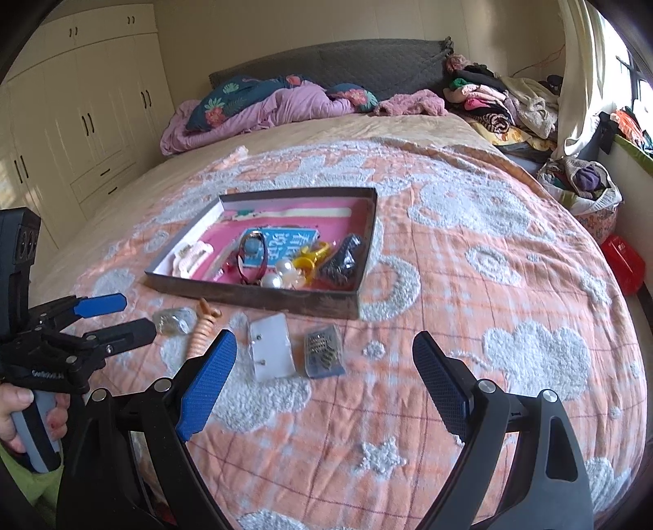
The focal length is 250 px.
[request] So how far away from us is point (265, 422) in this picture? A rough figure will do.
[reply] 18 cm
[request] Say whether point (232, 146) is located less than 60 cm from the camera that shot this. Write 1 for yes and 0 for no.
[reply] 0
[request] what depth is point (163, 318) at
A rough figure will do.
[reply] 25 cm
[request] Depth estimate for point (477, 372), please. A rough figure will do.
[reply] 17 cm
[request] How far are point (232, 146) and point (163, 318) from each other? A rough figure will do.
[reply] 112 cm
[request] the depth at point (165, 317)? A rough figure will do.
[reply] 25 cm
